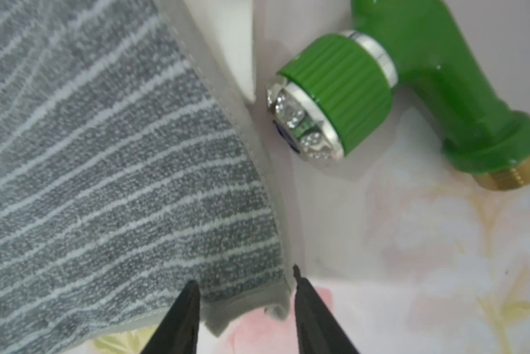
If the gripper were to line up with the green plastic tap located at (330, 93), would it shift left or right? Looks like right.
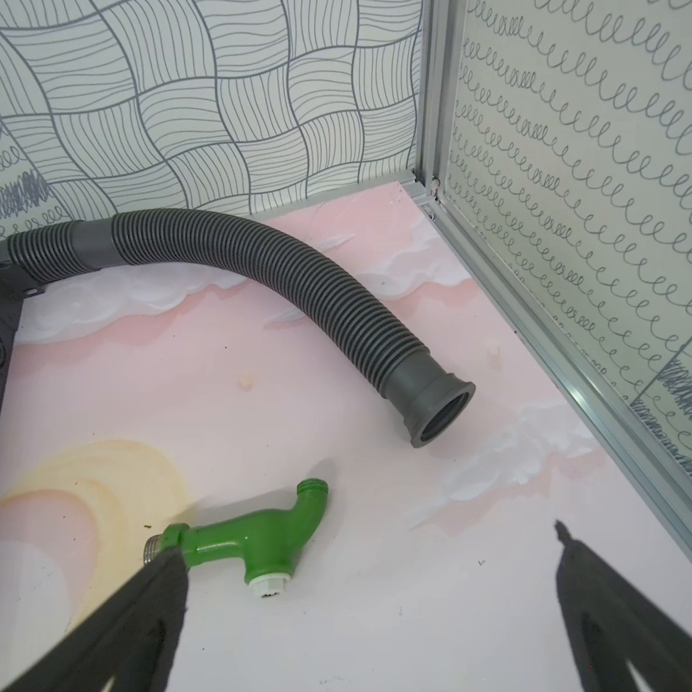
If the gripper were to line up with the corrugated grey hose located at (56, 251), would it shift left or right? Looks like left.
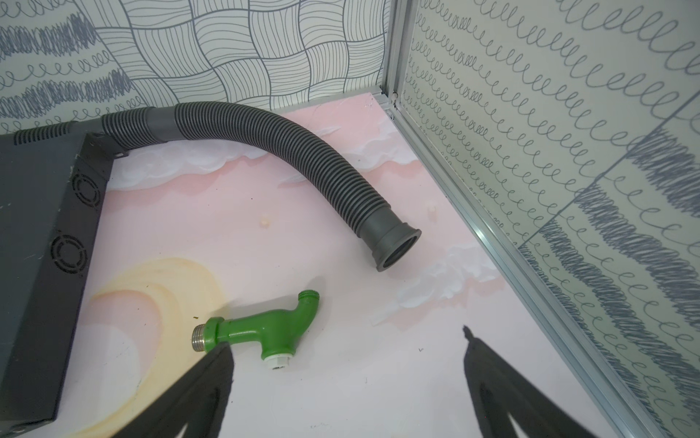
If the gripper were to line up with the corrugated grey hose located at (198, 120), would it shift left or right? Looks like left.
